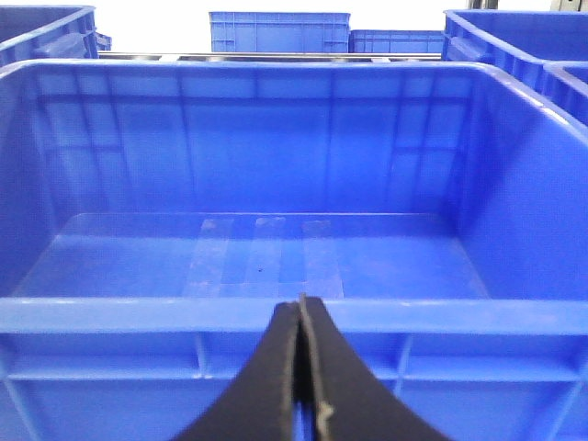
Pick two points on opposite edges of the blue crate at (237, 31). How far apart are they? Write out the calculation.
True span ≈ 43.1 cm
Edges: (211, 31), (348, 33)
Apparent span = sqrt((348 - 211)^2 + (33 - 31)^2) = 137 px
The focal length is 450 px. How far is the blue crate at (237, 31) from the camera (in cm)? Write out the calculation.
Distance from the camera = focal length * true span / apparent span = 450 * 43.1 / 137 = 141.6 cm
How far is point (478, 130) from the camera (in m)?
0.414
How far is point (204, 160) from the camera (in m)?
0.453
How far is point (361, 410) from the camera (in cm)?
6.8
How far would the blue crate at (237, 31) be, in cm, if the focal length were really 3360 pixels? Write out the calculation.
Distance from the camera = focal length * true span / apparent span = 3360 * 43.1 / 137 = 1057.1 cm
